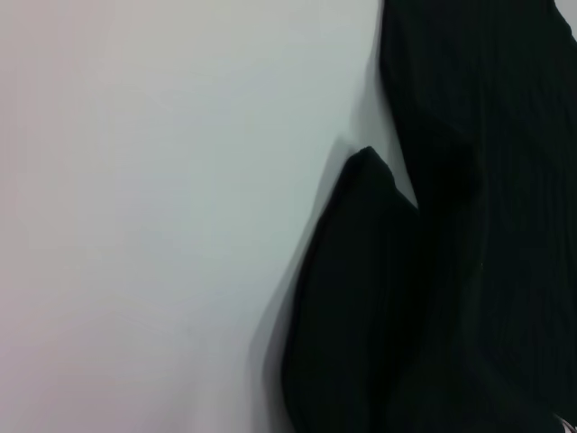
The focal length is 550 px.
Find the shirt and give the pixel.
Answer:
(469,270)

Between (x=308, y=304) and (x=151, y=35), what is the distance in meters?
0.114

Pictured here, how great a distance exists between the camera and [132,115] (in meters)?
0.178

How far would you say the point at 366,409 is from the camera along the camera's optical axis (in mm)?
222

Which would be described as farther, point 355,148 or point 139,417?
point 355,148

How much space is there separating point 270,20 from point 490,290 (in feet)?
0.681

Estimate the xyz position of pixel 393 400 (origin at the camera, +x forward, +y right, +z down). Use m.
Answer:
(0.231, 0.046, 0.075)

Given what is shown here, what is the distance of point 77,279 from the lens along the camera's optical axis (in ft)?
0.496

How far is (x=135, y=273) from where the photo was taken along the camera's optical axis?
0.165 metres

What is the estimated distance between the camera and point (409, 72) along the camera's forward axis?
317 mm

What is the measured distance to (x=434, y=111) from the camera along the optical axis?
33.0cm

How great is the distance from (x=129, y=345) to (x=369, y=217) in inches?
5.27

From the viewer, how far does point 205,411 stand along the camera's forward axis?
0.560ft

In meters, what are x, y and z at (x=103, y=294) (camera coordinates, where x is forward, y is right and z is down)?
(0.156, -0.050, 0.021)

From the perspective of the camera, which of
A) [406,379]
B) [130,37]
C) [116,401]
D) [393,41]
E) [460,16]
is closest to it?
[116,401]

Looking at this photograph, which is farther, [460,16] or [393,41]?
[460,16]

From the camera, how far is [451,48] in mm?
380

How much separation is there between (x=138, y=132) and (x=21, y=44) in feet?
0.133
